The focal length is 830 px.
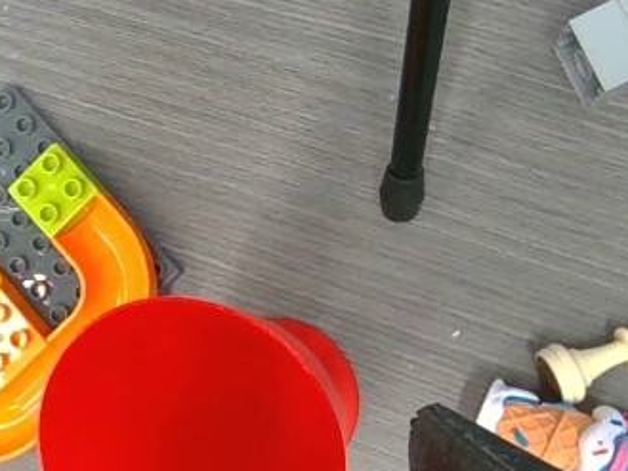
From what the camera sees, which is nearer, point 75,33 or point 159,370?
point 159,370

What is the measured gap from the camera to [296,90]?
1.277 feet

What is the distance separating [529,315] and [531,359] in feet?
0.061

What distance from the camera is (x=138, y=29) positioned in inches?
15.73

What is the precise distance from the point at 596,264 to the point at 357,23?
14.8 centimetres

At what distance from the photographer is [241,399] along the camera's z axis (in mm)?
221

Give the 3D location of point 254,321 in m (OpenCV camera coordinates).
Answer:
(-0.016, 0.022, 0.210)

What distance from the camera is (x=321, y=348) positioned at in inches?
14.30

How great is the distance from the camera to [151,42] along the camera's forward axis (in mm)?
398

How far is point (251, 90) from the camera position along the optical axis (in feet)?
1.283

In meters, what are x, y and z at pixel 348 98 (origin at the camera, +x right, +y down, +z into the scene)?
(0.013, -0.061, 0.387)

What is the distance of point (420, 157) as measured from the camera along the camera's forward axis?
34.8cm

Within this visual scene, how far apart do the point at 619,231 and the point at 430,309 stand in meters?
0.083

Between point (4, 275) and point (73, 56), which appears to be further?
point (73, 56)

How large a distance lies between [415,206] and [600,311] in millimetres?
88

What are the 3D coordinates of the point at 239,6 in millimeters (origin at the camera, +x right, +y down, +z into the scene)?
(-36, -106, 396)

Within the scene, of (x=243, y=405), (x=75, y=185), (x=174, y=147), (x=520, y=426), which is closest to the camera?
(x=243, y=405)

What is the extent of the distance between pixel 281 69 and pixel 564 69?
121 mm

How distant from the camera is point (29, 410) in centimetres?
35.7

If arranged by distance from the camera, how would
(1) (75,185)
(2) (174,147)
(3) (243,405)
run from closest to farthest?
(3) (243,405) < (1) (75,185) < (2) (174,147)

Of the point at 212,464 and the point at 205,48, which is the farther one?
the point at 205,48

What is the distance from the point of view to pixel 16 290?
37.4 centimetres

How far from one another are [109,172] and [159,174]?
0.025m
